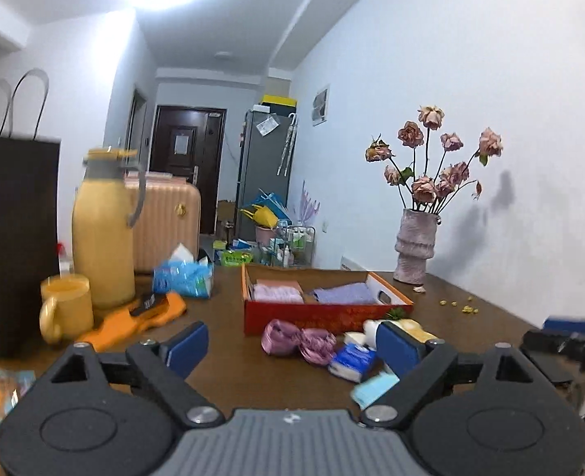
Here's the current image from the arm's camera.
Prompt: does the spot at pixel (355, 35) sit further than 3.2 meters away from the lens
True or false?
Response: False.

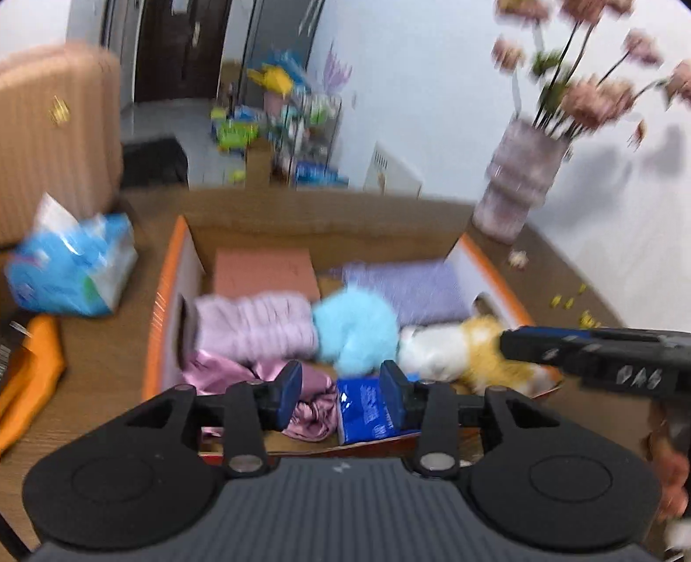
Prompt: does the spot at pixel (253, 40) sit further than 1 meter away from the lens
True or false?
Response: True.

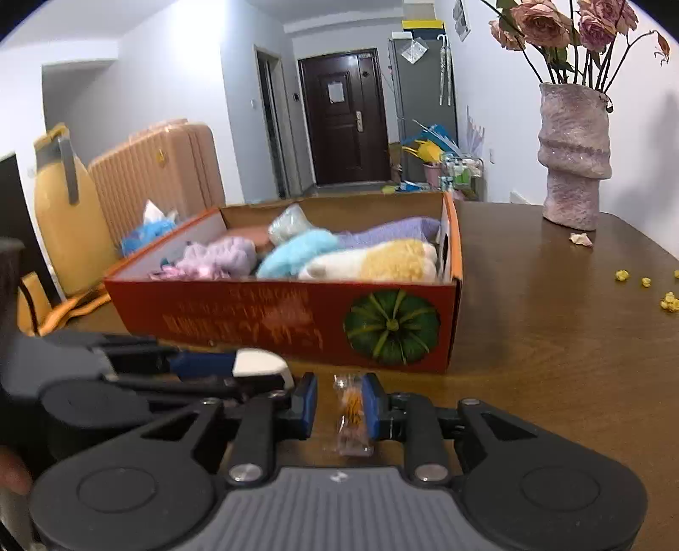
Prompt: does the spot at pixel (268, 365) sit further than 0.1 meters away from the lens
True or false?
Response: True.

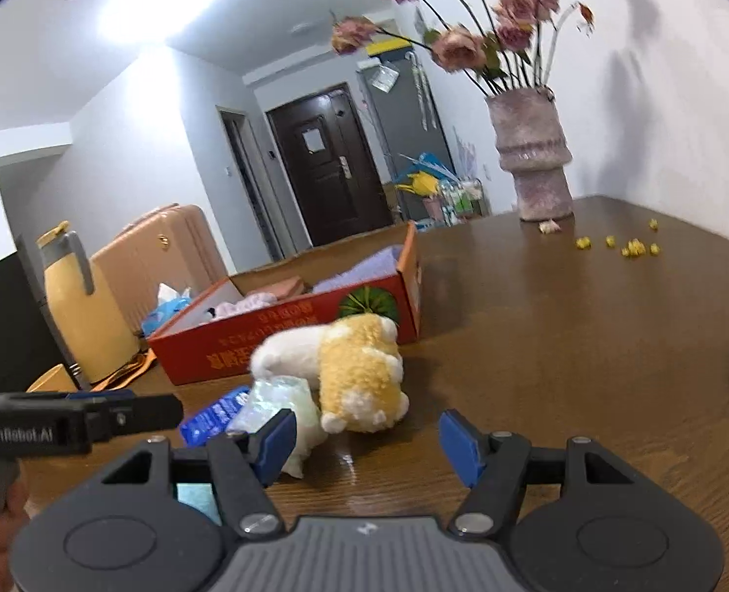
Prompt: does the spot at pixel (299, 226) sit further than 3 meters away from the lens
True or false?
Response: True.

